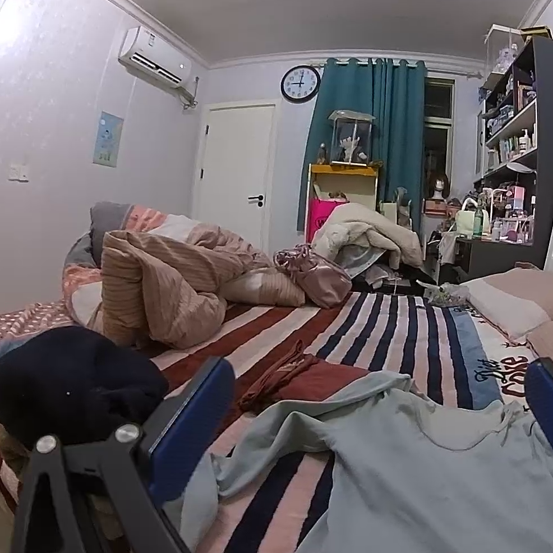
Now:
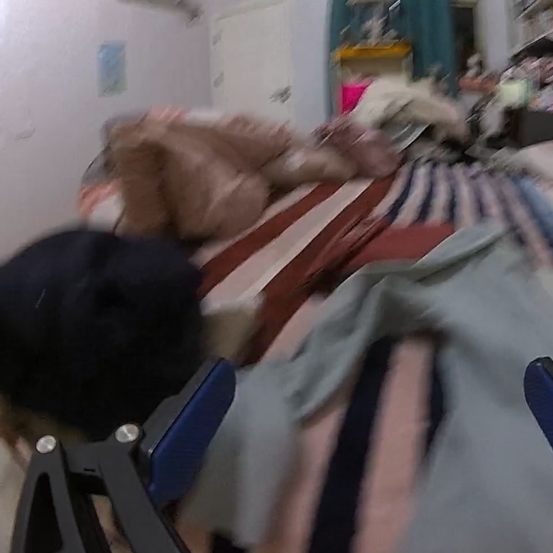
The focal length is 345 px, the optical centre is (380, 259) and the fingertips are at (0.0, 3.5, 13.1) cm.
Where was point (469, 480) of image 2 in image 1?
[326, 552]
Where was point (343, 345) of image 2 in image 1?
[260, 453]
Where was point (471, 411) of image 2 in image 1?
[343, 509]
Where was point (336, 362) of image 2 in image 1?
[253, 464]
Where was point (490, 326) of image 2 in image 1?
[369, 453]
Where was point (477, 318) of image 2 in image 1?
[359, 447]
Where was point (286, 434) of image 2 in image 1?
[211, 503]
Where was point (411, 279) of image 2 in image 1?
[311, 415]
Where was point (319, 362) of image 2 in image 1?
[241, 462]
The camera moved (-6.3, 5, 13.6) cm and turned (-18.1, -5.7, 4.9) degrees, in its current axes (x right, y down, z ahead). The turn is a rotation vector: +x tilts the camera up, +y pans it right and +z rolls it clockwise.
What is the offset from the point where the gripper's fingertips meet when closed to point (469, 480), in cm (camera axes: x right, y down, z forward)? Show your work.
Match in image 1: (326, 552)
Lens distortion: too large to triangulate
Depth by eye ≈ 19.9 cm
Right of the camera ≈ 6.2 cm
Down from the camera ≈ 15.5 cm
Offset = (right, down, depth) - fingertips = (6.2, 15.5, 19.9) - (0.0, 3.5, 13.1) = (6.2, 12.0, 6.8) cm
Would the fingertips close on that exact spot? no
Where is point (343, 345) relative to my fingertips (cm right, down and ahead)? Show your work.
Match in image 1: (260, 453)
Lens distortion: too large to triangulate
Depth by eye ≈ 31.7 cm
Right of the camera = (x - centre x) · depth / focal length = (343 - 380) · 31.7 / 345 = -3.4 cm
Down from the camera = (y - centre y) · depth / focal length = (345 - 259) · 31.7 / 345 = 7.9 cm
Offset = (right, down, depth) - fingertips = (-3.4, 7.9, 31.7) - (0.0, 3.5, 13.1) = (-3.4, 4.4, 18.6) cm
Would the fingertips close on that exact spot? no
